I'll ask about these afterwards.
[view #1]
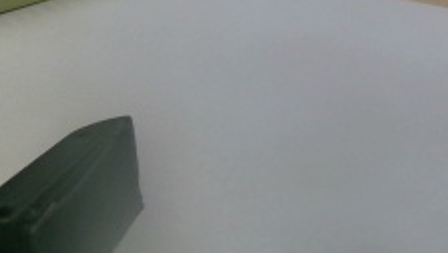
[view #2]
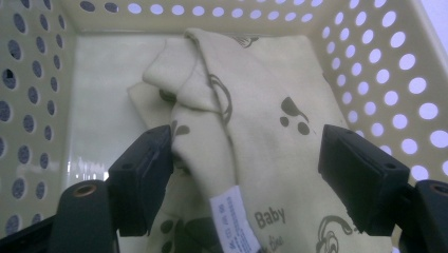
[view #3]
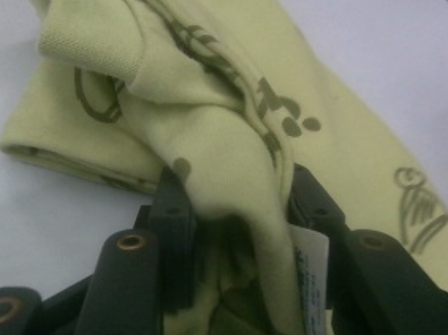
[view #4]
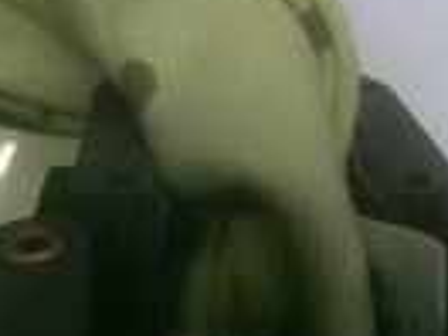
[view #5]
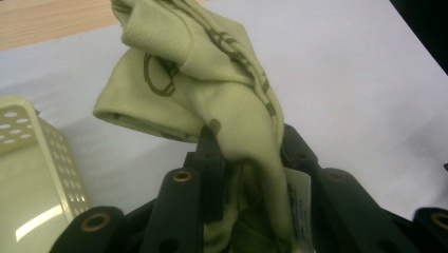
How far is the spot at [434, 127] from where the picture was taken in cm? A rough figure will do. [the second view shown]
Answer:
12
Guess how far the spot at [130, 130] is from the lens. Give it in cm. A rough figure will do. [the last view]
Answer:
29
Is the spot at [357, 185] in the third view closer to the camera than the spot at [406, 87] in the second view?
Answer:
yep
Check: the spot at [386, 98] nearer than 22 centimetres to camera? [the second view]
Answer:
yep
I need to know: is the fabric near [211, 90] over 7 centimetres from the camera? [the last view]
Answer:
yep
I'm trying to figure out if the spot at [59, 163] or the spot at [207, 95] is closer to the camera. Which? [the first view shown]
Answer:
spot at [59, 163]
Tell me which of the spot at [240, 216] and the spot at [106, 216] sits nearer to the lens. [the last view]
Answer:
spot at [106, 216]
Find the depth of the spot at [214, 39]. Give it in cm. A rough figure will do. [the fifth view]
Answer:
9
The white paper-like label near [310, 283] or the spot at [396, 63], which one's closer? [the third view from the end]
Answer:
white paper-like label near [310, 283]
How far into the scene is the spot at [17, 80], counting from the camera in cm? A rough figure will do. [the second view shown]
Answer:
10
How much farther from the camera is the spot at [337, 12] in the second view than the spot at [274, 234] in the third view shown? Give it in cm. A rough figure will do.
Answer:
10
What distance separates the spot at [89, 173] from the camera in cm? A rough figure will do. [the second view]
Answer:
14
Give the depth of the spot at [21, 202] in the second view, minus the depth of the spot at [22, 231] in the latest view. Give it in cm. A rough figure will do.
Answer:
-14
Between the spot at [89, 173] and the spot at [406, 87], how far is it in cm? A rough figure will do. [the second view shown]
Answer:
19
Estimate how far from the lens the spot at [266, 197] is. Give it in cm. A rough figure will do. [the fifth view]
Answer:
8
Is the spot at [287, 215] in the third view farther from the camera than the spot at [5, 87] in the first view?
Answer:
nope
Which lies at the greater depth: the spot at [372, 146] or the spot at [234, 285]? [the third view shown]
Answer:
spot at [372, 146]
